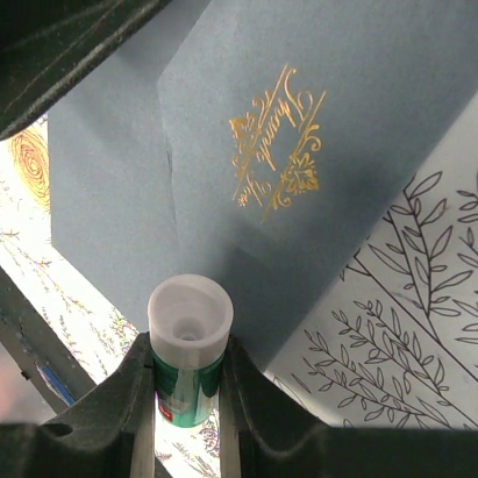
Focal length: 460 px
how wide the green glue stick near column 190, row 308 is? Around 1.7 centimetres across.
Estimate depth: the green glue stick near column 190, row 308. Looks like 11.1 centimetres.
